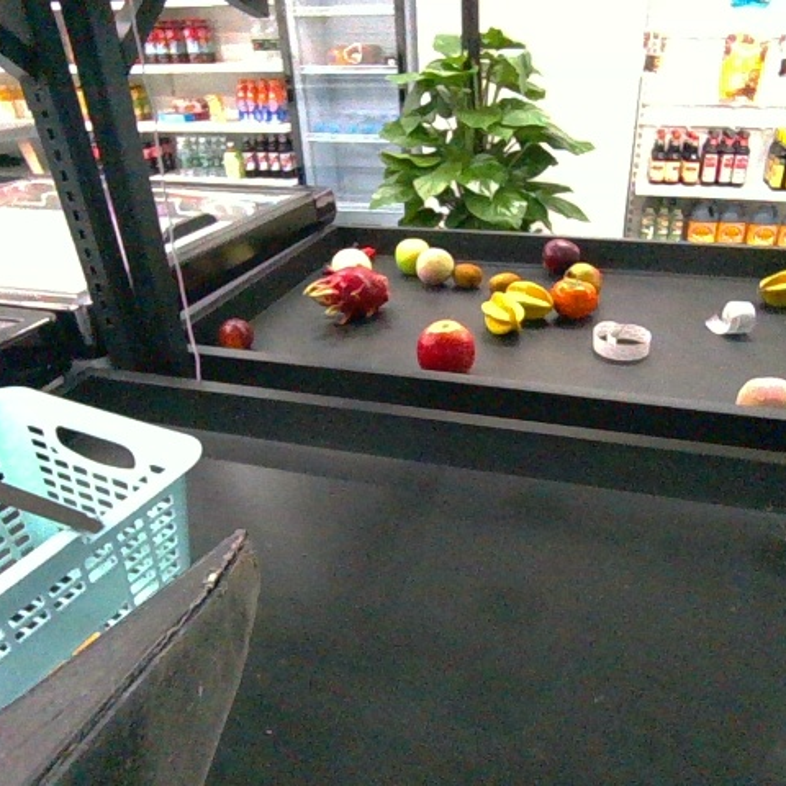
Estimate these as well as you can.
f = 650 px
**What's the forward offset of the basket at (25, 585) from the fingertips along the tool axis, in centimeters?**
approximately 22.7 centimeters

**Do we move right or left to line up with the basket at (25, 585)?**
left

